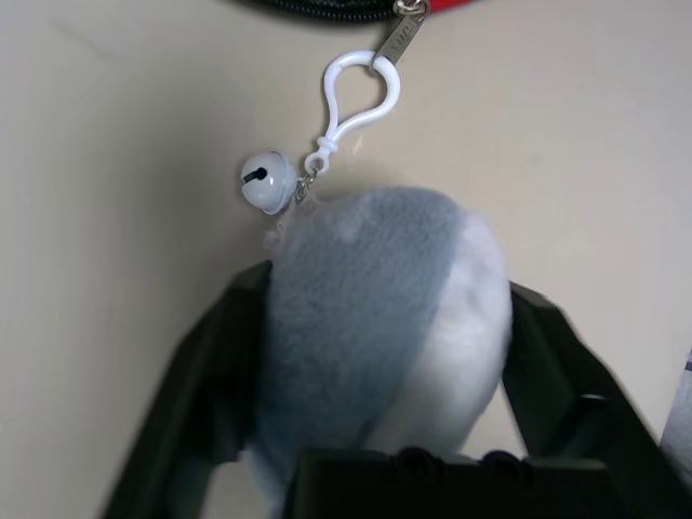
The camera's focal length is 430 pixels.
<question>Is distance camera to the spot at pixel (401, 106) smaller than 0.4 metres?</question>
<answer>Yes.</answer>
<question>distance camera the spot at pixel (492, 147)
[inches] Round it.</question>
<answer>It's roughly 7 inches from the lens.</answer>
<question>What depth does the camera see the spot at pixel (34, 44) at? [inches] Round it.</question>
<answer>I'd estimate 6 inches.</answer>
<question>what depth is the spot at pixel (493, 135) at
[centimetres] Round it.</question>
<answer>Roughly 17 centimetres.</answer>
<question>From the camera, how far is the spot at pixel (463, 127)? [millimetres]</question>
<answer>171 millimetres from the camera.</answer>
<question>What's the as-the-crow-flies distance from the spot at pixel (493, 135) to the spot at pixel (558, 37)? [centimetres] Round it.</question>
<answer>5 centimetres</answer>
